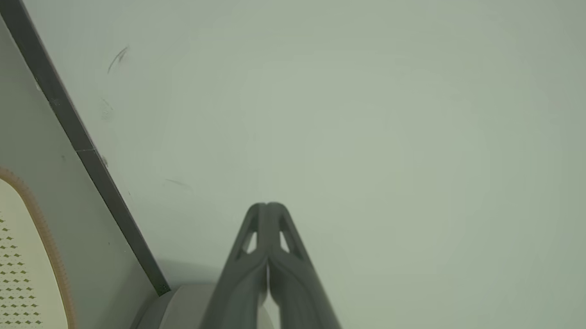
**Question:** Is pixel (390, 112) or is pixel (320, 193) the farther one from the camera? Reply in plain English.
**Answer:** Out of pixel (390, 112) and pixel (320, 193), the one further from the camera is pixel (320, 193).

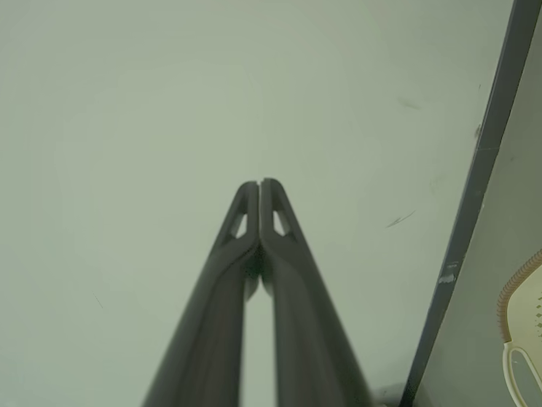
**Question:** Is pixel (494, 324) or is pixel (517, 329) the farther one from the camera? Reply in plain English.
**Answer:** Out of pixel (494, 324) and pixel (517, 329), the one further from the camera is pixel (494, 324).

